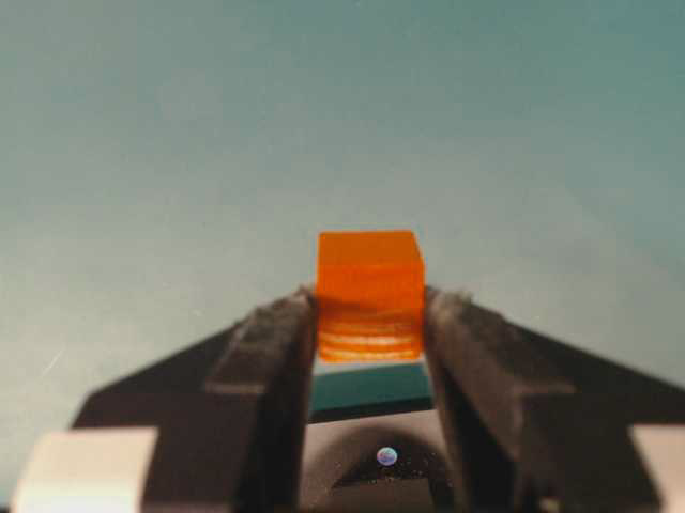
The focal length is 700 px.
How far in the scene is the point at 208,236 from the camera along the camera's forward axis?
1.034 ft

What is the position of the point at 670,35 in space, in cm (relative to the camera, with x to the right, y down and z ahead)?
(13.7, -9.5, 28.6)

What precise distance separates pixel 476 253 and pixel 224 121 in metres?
0.127

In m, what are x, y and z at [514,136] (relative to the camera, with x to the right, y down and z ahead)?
(0.076, -0.056, 0.300)

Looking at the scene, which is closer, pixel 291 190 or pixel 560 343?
pixel 560 343

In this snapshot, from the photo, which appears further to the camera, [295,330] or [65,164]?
[65,164]

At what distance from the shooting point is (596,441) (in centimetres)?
7.8

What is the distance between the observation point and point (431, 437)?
37.4 cm

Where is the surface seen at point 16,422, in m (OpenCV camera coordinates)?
(-0.161, 0.078, 0.348)

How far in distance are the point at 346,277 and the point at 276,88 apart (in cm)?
17.2

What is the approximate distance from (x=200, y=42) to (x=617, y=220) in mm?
198

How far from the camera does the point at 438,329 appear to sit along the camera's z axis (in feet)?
0.436

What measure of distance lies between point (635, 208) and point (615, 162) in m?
0.024

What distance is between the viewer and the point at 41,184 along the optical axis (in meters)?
0.306

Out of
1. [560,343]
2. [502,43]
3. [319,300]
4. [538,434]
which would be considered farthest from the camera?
[502,43]

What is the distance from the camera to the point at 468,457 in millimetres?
120

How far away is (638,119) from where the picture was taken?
0.298 m

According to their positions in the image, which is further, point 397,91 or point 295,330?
point 397,91

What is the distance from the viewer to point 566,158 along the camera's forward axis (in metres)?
0.303

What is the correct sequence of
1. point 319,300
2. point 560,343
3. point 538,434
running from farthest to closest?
point 319,300 → point 560,343 → point 538,434

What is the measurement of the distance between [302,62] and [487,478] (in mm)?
214

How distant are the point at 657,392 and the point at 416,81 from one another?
225 millimetres

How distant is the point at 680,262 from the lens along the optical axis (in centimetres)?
32.0
